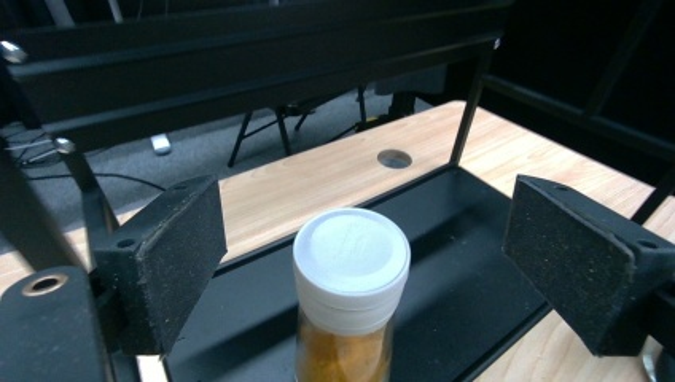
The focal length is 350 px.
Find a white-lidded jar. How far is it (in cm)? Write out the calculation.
Location: (351, 245)
Opposite edges: (298, 295), (400, 295)
Size in pixels = 400 - 298 = 102 px
Physical size ≈ 4.8 cm
Distance from the camera = focal length × physical size / size in pixels = 350 × 4.8 / 102 = 16.5 cm
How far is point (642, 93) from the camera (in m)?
0.79
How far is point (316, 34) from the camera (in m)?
0.23
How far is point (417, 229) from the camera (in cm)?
37.1
